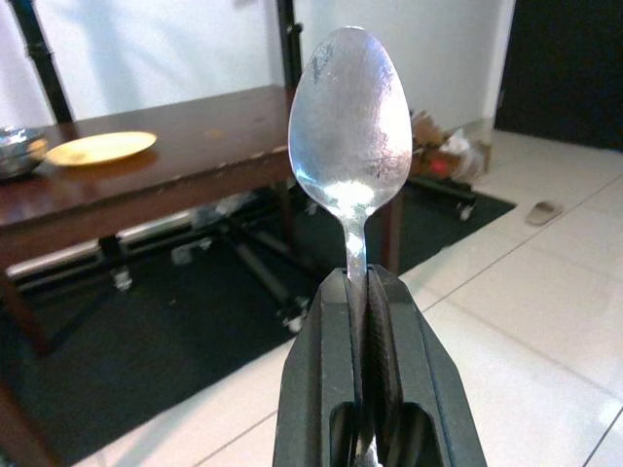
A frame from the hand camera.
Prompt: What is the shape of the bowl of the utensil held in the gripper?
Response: The bowl of the utensil is oval.

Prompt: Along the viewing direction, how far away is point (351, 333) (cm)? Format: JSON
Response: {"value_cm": 8.0}

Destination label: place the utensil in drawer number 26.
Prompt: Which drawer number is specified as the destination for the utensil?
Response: The specified destination is drawer number 26.

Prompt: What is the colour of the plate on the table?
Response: The plate on the table is yellow.

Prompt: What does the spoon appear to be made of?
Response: The spoon appears to be made of metal.

